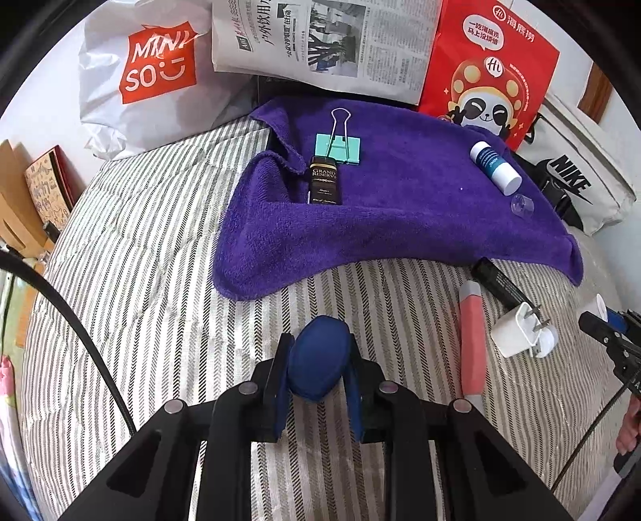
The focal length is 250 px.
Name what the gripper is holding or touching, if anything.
A dark blue oval object
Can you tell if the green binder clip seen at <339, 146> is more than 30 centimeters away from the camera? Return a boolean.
False
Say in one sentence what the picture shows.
The picture shows a black gripper above a striped quilted surface holding a purple towel and assorted small items, with bags and a newspaper behind.
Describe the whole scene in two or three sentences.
A black gripper reaches over a striped, quilted fabric surface with a purple towel spread across it. Small items, including a teal binder clip, a white tube with a blue label and a white plug adapter, lie on or near the towel. Behind it are a white plastic bag, a folded newspaper and a red packet with a cartoon panda.
